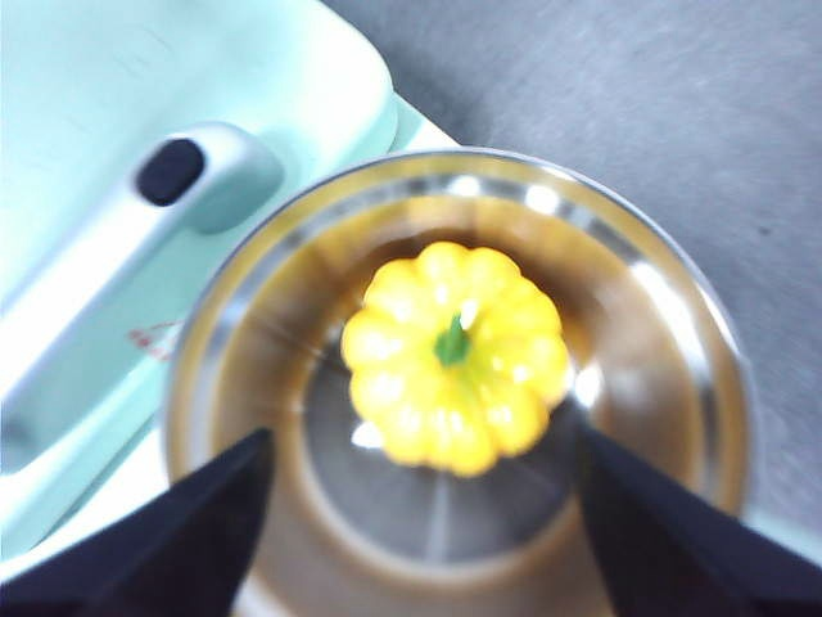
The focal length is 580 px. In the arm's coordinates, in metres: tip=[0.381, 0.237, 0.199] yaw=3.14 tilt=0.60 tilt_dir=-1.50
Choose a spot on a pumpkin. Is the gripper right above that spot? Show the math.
Pumpkin: at (457, 355)
Going straight down, the gripper lands at: (433, 444)
Error right in the picture ~ 0.008 m
Error up in the picture ~ 0.027 m
Picture right, in the arm's axes = (cos(yaw), sin(yaw)) = (cos(3.14), sin(3.14)) = (-1.000, 0.002)
Picture up, in the arm's axes = (-sin(yaw), cos(yaw)) = (-0.002, -1.000)
Move = error right * picture right + error up * picture up = 0.008 * (-1.000, 0.002) + 0.027 * (-0.002, -1.000) = (-0.008, -0.027) m
Goal = tip + move = (0.381, 0.237) + (-0.008, -0.027) = (0.373, 0.210) m
Length of the move = sqrt((-0.008)**2 + (-0.027)**2) = 0.028 m
Lined up (within 0.02 m)? 0.028 >= 0.02, so no
